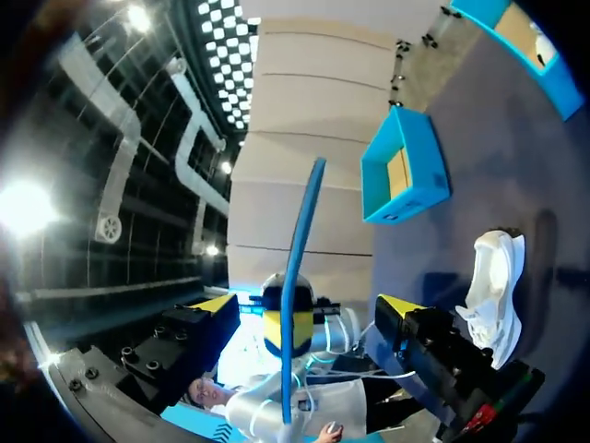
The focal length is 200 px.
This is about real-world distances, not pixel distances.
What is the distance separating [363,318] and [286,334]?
2336 mm

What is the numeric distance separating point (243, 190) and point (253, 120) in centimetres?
96.2

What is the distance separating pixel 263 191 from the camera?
1.915 m

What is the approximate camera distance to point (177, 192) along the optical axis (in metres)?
4.734

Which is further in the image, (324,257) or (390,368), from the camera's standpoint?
(324,257)

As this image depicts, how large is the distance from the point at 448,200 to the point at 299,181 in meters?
1.602

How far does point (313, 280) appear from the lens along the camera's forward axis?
2015 mm

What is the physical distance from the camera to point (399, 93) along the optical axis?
1904mm

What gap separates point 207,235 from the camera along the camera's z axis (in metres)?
6.139

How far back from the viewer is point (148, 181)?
3554mm

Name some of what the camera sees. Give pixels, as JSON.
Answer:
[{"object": "shoe", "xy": [492, 277]}, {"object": "insole", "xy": [300, 259]}]

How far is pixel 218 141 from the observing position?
18.263 ft

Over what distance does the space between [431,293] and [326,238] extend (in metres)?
1.524

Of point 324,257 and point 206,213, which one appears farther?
point 206,213

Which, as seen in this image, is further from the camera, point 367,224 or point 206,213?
point 206,213

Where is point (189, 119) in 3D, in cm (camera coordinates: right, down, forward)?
(-350.7, -316.5, 429.6)

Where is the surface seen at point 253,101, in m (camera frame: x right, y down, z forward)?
(-0.687, -1.550, 1.984)

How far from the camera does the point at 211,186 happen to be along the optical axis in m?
5.957
